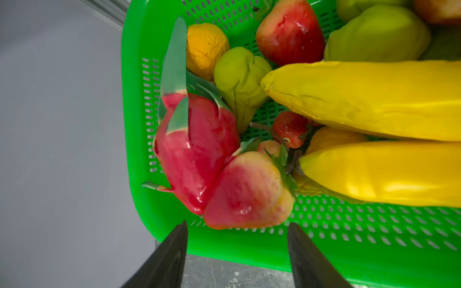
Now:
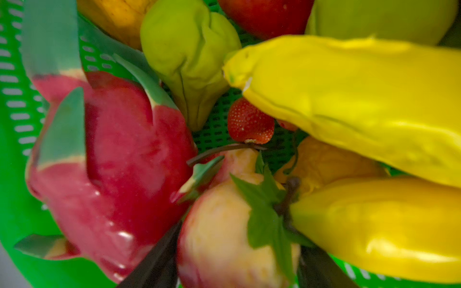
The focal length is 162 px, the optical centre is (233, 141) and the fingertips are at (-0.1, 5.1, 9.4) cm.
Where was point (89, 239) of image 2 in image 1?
[184, 176]
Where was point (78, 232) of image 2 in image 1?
[179, 171]
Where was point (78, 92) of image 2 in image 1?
[185, 99]
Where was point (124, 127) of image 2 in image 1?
[204, 117]
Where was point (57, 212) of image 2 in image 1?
[169, 160]
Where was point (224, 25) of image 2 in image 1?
[262, 62]
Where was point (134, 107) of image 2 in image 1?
[209, 108]
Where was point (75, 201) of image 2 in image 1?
[180, 152]
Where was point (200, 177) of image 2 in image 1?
[244, 147]
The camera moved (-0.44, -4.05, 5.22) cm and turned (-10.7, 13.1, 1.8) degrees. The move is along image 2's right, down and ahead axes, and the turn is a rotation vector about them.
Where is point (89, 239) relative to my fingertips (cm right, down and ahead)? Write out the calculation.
In image 1: (184, 176)
Lens distortion: small
Corrected for the turn = (184, 176) rotated by (10.7, -13.1, -1.8) degrees = (142, 149)
Disparity in y = 149 - 239 = -90 px
Pixels from centre = 149 - 141 = 8 px
Depth = (focal length * move down - pixels from centre * move ahead) / disparity = (162 * (-4.05) - 8 * 5.22) / (-90) = (-656.1 - 41.76) / (-90) = -697.86 / (-90) = 7.8 cm
Right of the camera: about -6.9 cm
Down from the camera: about 4.4 cm
Offset = (right, down, depth) - fingertips = (-6.9, 4.4, 7.8) - (-0.1, 5.1, 9.4) = (-6.8, -0.7, -1.6) cm
Would closing now pinch that exact spot? no
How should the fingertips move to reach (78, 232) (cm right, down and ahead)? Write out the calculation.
In image 1: (179, 171)
Lens distortion: small
Corrected for the turn = (179, 171) rotated by (10.7, -13.1, -1.8) degrees = (136, 144)
Disparity in y = 144 - 232 = -88 px
Pixels from centre = 144 - 141 = 3 px
Depth = (focal length * move down - pixels from centre * move ahead) / disparity = (162 * (-4.05) - 3 * 5.22) / (-88) = (-656.1 - 15.66) / (-88) = -671.76 / (-88) = 7.6 cm
Right of the camera: about -7.3 cm
Down from the camera: about 4.0 cm
Offset = (right, down, depth) - fingertips = (-7.3, 4.0, 7.6) - (-0.1, 5.1, 9.4) = (-7.2, -1.1, -1.8) cm
Would closing now pinch that exact spot? no
